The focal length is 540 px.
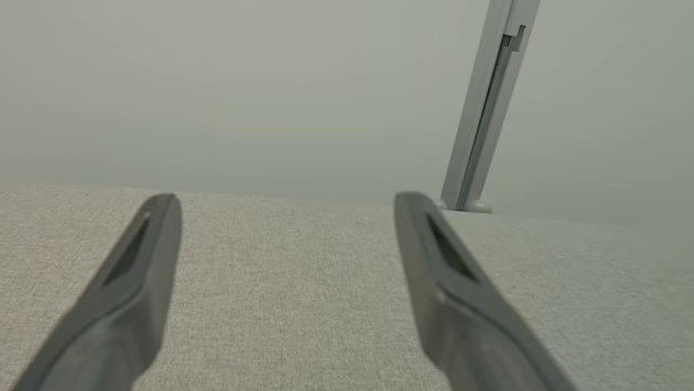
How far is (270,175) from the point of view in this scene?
0.76 m

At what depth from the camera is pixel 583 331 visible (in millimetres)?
350

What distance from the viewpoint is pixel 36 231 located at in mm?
370

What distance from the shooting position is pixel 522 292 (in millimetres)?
378

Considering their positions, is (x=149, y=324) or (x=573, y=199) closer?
(x=149, y=324)

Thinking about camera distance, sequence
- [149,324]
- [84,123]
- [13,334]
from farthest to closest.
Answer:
[84,123], [13,334], [149,324]

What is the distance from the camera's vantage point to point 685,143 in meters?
0.84

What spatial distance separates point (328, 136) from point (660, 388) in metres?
0.51

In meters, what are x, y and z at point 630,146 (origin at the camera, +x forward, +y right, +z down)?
(0.832, 0.423, -0.074)

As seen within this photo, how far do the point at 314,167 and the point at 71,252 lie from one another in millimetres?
446

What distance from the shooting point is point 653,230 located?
1.729ft

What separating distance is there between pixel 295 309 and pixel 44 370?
0.26 m

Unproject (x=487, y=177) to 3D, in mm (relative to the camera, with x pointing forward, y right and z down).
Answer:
(827, 210, -28)

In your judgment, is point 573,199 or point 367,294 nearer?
point 367,294

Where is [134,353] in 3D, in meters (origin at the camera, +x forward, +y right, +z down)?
(0.078, -0.031, 0.023)

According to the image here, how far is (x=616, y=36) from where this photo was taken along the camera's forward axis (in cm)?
75.0

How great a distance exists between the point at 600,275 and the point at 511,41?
0.41m

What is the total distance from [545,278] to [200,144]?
490mm

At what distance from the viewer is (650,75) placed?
0.78 m

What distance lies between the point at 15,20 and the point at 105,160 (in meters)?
0.21

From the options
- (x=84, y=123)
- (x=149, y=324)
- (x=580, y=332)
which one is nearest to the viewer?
(x=149, y=324)

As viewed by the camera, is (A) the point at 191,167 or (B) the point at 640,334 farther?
(A) the point at 191,167

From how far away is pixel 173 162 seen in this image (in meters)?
0.73
